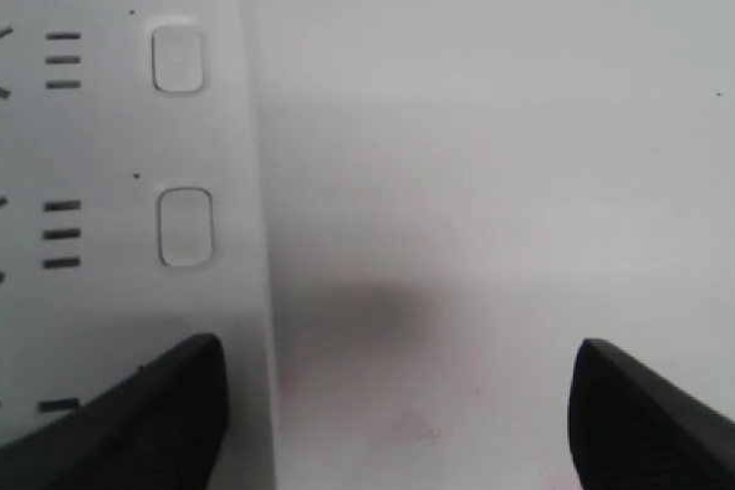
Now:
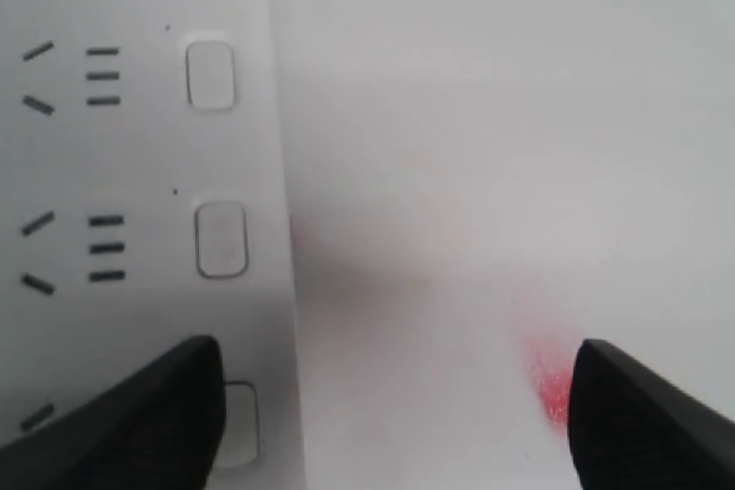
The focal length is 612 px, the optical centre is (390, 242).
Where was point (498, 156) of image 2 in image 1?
[517, 279]
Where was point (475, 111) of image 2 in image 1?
[491, 228]
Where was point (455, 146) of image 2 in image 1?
[469, 269]
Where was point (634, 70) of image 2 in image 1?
[669, 175]
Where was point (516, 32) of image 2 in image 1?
[535, 138]
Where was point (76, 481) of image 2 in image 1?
on the gripper
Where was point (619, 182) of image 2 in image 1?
[656, 305]
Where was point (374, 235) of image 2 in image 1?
[379, 378]
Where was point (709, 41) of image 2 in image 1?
out of view
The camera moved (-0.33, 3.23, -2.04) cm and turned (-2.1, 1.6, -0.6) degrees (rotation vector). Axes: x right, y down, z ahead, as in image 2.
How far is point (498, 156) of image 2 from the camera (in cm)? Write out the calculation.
In image 1: (517, 279)
Lens distortion: small
Corrected for the turn = (517, 279) rotated by (2.1, -1.6, 0.6) degrees = (499, 258)
Parallax in y = 258 − 156 = 102 px
Pixels from centre = 258 − 242 = 16 px
Depth = (focal length × move down − pixels from centre × move ahead) / parallax = (612 × 3.23 − 16 × (-2.04)) / 102 = (1976.76 − (-32.64)) / 102 = 2009.4 / 102 = 19.7 cm
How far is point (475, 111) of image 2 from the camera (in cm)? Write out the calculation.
In image 1: (491, 228)
Lens distortion: small
Corrected for the turn = (491, 228) rotated by (2.1, -1.6, 0.6) degrees = (474, 207)
Parallax in y = 207 − 111 = 96 px
Pixels from centre = 207 − 242 = -35 px
Depth = (focal length × move down − pixels from centre × move ahead) / parallax = (612 × 3.23 − (-35) × (-2.04)) / 96 = (1976.76 − 71.4) / 96 = 1905.36 / 96 = 19.8 cm
